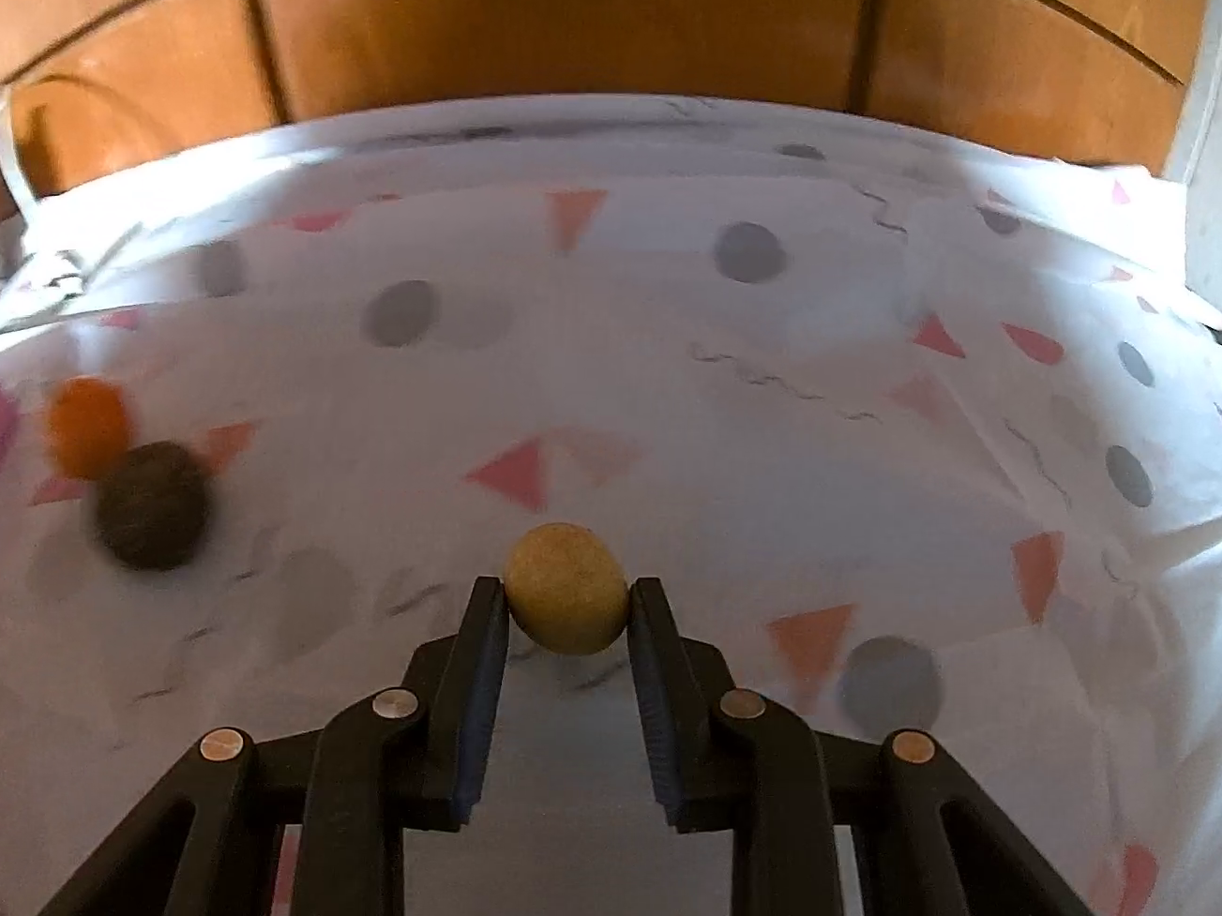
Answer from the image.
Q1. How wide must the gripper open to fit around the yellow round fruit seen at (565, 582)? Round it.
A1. My estimate is 1 in.

